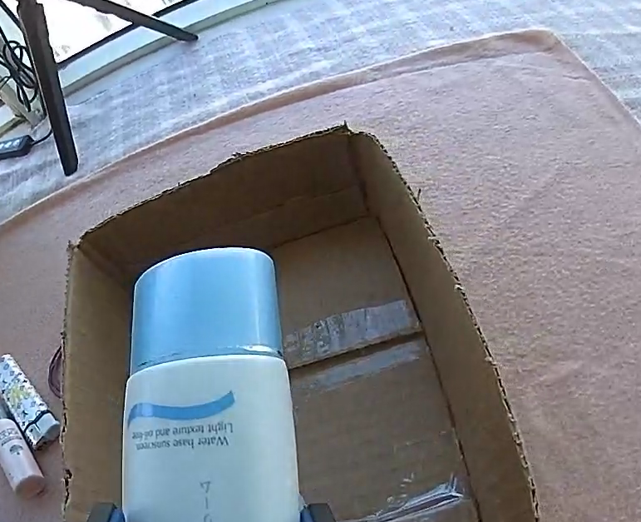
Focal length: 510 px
Would you say the spot at pixel (422,345) is behind the spot at pixel (64,256), depth-wise, from the camera's view? Return a boolean.
Answer: False
Would you say the spot at pixel (108,159) is behind the spot at pixel (416,140), depth-wise, from the camera's view? Return a boolean.
Answer: True
Would you say the spot at pixel (190,370) is behind the spot at pixel (130,200), depth-wise, from the camera's view? Return a boolean.
Answer: False
Roughly how far is the spot at pixel (416,140) from the spot at pixel (64,256) in the actual scene?
Answer: My estimate is 26.2 centimetres.
